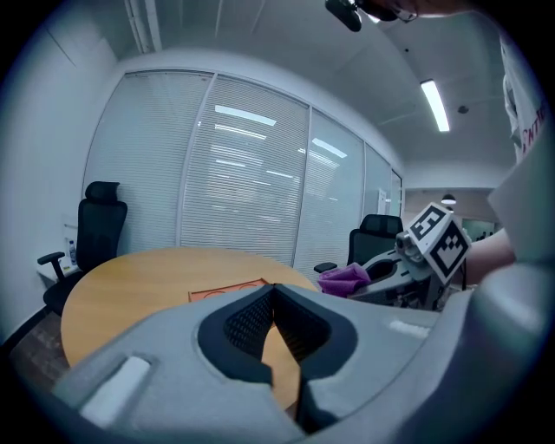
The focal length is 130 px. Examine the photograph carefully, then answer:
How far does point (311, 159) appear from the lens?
138.4 cm

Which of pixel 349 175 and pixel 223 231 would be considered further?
pixel 349 175

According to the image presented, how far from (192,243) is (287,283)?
87.3 cm

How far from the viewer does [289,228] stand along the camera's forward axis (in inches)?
53.10

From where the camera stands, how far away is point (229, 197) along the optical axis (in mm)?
1091

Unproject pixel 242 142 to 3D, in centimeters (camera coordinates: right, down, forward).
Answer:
(-31.3, -71.4, 108.0)

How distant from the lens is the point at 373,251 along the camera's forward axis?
962 mm

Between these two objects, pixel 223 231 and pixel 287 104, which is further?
pixel 287 104

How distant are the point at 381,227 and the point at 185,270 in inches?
56.02

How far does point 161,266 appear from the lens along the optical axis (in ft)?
1.652

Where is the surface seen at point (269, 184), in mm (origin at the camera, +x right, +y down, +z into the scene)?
(-70, -344, 1222)

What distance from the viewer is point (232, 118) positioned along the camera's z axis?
3.334ft

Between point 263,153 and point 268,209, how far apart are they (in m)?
0.538

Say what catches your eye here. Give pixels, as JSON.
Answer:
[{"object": "box", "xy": [221, 290]}]

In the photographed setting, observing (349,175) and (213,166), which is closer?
(213,166)

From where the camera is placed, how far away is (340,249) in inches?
67.07

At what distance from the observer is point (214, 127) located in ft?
3.167

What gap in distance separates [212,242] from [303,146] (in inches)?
53.37
